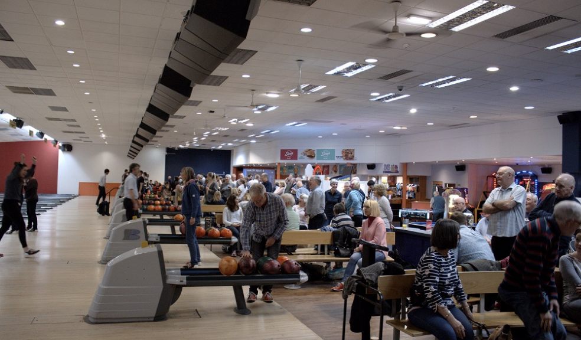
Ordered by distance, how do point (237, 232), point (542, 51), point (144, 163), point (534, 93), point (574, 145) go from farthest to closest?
point (144, 163) > point (574, 145) > point (534, 93) > point (237, 232) > point (542, 51)

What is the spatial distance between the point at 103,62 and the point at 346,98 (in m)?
5.99

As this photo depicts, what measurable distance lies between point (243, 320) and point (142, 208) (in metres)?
8.24

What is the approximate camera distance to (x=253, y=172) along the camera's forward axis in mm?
27141

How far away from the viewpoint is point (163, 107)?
426 inches

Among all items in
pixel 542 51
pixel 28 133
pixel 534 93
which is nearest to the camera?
pixel 542 51

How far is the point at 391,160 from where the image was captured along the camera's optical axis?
22.2 metres

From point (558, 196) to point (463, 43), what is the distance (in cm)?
329

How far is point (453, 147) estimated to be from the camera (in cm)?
1839

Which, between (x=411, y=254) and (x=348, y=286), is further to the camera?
(x=411, y=254)

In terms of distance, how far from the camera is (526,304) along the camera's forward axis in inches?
134

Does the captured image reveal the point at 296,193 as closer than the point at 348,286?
No

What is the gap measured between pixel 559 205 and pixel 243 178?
1480cm

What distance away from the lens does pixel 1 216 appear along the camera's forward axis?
49.2 feet

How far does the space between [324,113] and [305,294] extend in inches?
386

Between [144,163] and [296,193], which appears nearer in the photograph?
[296,193]

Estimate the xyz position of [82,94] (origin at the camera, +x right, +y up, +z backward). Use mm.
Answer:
(-5729, 2094, -13742)

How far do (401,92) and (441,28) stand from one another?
191 inches

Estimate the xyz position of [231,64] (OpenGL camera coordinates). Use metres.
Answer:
(-1.14, 2.05, -9.68)

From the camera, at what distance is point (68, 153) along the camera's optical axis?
113 ft

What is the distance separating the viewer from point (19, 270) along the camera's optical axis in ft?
23.0

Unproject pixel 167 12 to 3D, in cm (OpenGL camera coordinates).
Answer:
(-163, 210, -663)

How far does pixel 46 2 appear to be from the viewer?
6.47 meters
